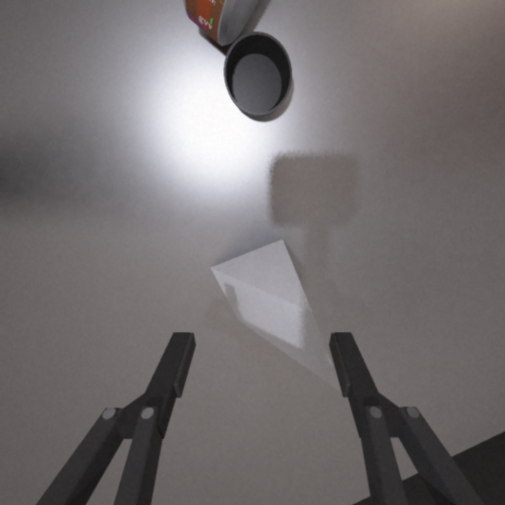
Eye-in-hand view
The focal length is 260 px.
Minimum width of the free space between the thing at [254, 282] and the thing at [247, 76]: 127 millimeters
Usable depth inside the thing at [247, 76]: 36 millimeters
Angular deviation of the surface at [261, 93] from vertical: 90°
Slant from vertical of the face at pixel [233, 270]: 0°
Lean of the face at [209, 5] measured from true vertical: 36°
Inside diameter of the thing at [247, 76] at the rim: 52 millimeters
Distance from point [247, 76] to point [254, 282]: 188 millimeters
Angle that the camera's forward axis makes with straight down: 21°
